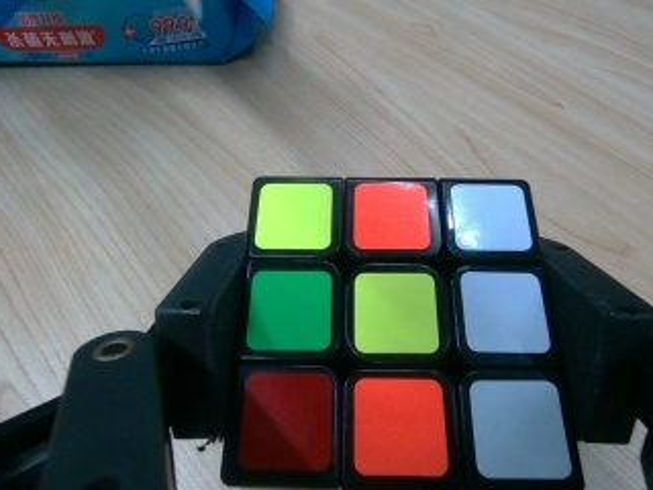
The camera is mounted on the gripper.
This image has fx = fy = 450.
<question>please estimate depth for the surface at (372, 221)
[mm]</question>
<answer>Roughly 93 millimetres from the viewpoint.</answer>
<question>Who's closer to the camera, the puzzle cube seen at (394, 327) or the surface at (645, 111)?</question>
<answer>The puzzle cube seen at (394, 327) is in front.</answer>
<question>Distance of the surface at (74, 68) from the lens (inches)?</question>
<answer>10.6 inches.</answer>
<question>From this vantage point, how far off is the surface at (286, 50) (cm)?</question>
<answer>Its depth is about 27.3 centimetres.</answer>
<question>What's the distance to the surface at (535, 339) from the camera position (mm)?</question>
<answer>80 millimetres or so.</answer>
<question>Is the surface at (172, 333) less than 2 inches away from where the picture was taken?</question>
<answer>no</answer>
